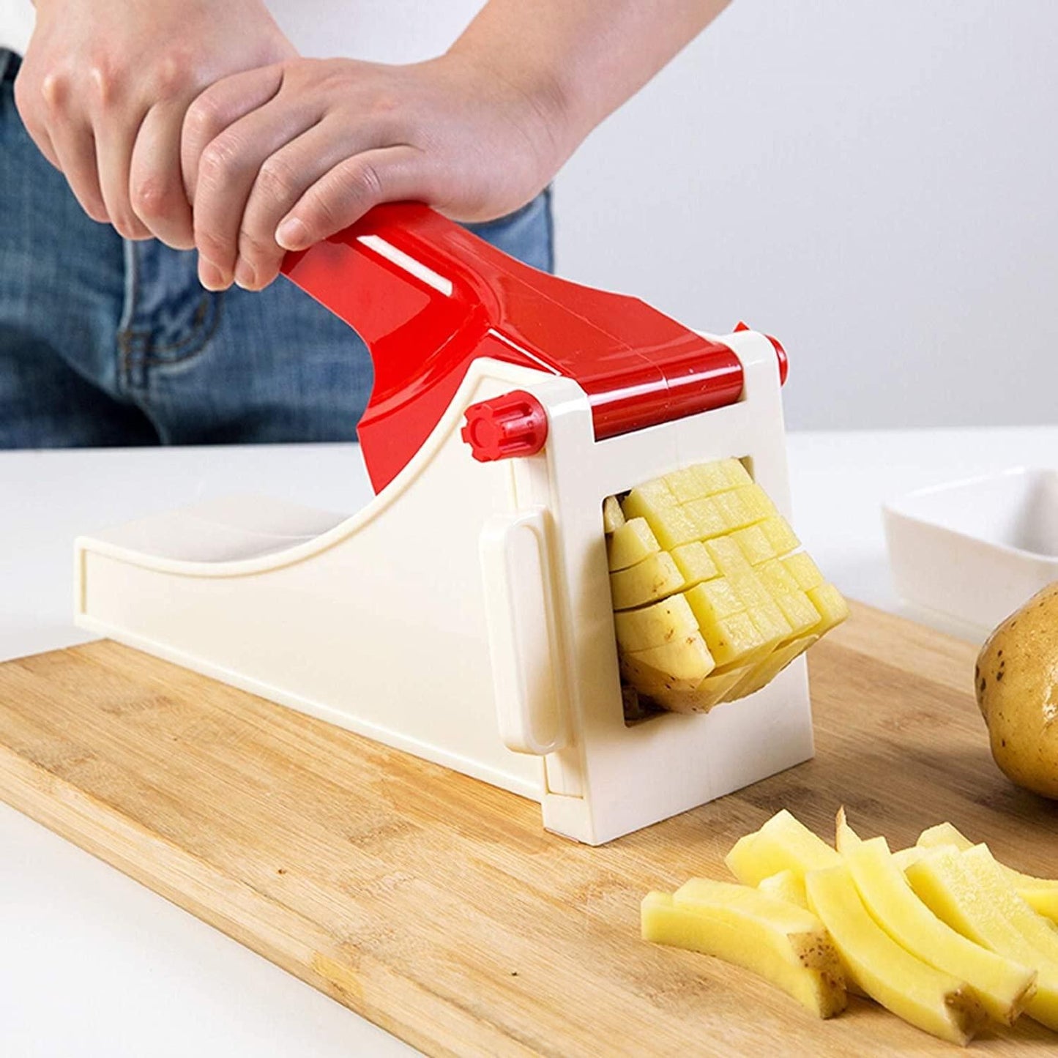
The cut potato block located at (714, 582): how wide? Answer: To grasp the cut potato block located at (714, 582), the gripper must open about 57 mm.
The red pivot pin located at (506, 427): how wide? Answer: To grasp the red pivot pin located at (506, 427), the gripper must open about 23 mm.
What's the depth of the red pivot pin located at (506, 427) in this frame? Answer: In camera coordinates, the red pivot pin located at (506, 427) has a depth of 687 mm.
